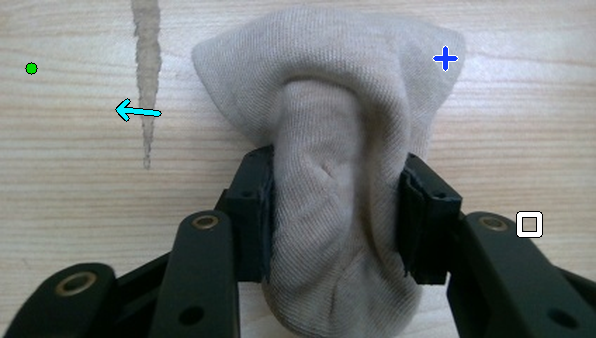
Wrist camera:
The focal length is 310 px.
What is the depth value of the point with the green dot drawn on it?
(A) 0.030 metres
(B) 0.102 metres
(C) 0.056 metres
B

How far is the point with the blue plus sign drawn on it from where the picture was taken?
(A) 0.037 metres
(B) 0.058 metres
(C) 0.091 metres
C

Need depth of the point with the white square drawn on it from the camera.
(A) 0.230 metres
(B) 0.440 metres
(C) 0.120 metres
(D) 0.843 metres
C

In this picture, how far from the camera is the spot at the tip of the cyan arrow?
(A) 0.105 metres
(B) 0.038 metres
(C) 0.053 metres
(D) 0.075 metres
A

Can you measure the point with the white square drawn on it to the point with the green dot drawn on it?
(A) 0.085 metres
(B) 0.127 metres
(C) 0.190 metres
C

